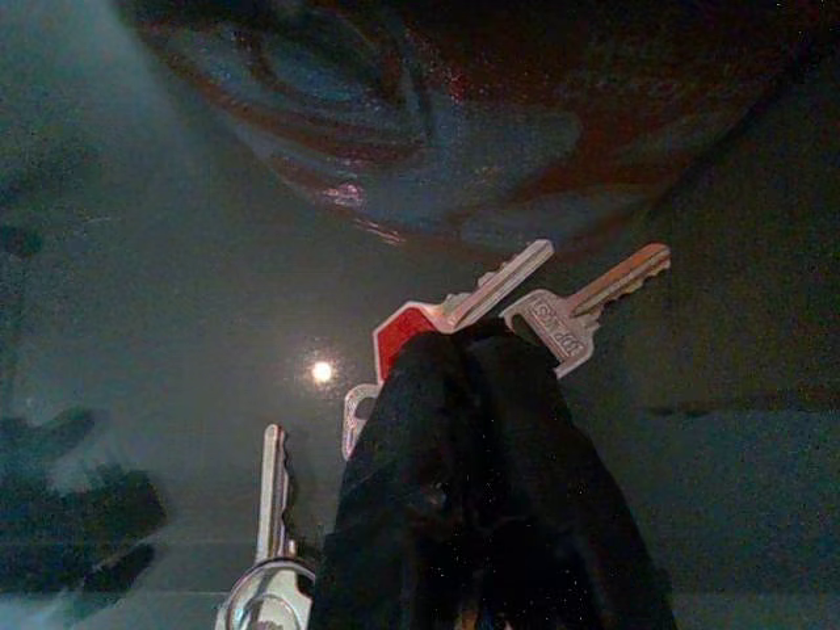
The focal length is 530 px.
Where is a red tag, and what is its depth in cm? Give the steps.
Position in the image: (410, 320)
Opposite edges: (375, 359), (423, 312)
Size in pixels = sqrt((423 - 375)^2 + (359 - 312)^2) = 67 px
Physical size: about 1.5 cm
Distance = focal length * physical size / size in pixels = 530 * 1.5 / 67 = 11.9 cm
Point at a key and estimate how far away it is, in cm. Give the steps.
Position in the image: (565, 322)
Opposite edges: (540, 338), (669, 253)
Size in pixels = sqrt((669 - 540)^2 + (338 - 253)^2) = 154 px
Physical size: about 3.3 cm
Distance = focal length * physical size / size in pixels = 530 * 3.3 / 154 = 11.4 cm
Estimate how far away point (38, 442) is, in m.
0.134
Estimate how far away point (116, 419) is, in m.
0.130
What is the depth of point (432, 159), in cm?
14.3
